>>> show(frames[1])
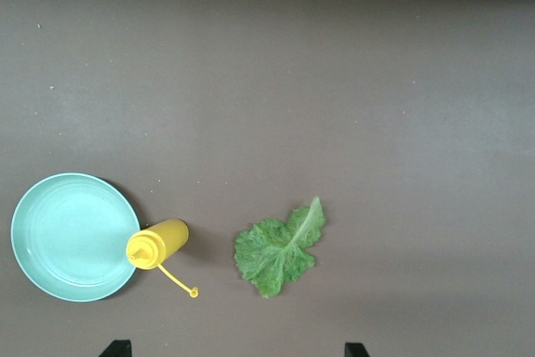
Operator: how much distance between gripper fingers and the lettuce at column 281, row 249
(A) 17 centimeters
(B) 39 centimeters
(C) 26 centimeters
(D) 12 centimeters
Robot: B
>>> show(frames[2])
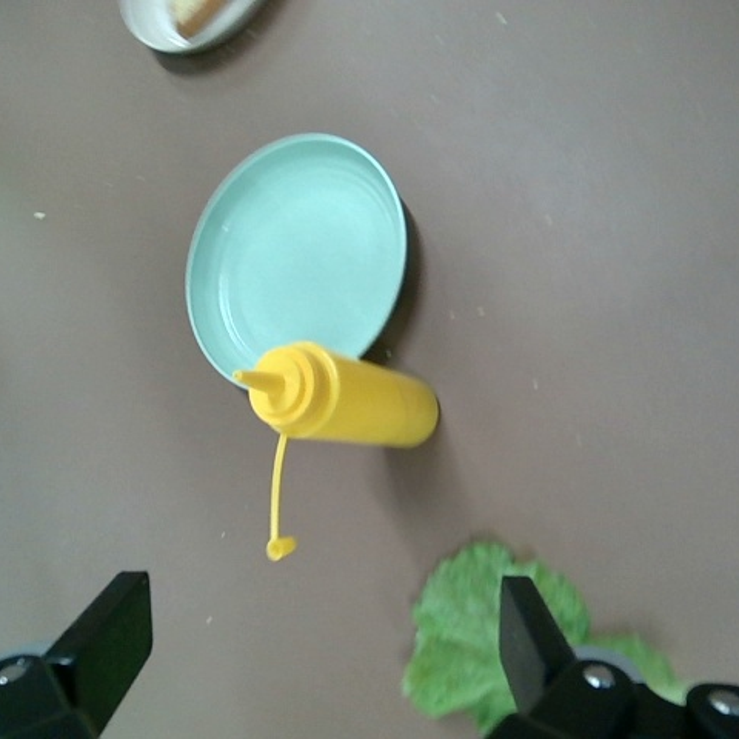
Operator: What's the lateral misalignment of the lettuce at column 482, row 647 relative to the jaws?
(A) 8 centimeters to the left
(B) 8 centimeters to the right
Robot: B
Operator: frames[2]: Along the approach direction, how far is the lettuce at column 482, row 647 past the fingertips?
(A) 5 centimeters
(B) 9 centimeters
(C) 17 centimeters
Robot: C
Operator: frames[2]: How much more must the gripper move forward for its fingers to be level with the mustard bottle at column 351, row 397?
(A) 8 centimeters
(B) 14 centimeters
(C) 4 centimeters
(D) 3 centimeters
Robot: B
